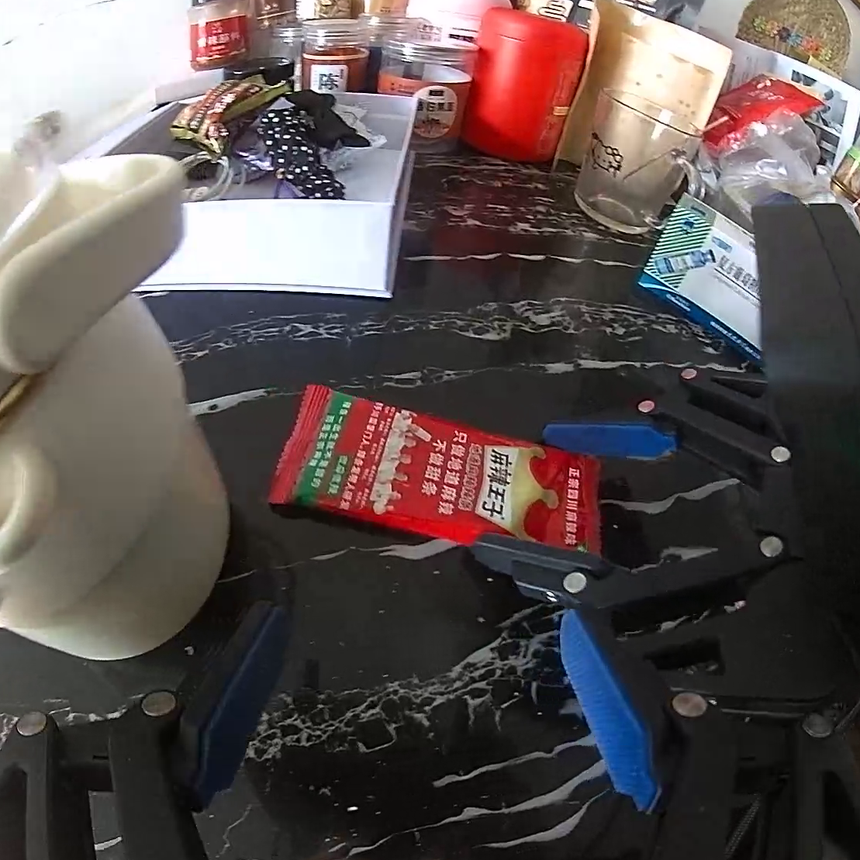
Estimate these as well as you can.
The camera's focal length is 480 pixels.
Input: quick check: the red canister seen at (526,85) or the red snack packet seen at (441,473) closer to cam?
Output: The red snack packet.
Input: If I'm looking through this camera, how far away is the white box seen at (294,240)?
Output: 246 mm.
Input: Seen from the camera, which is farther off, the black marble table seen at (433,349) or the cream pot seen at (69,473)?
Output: The black marble table.
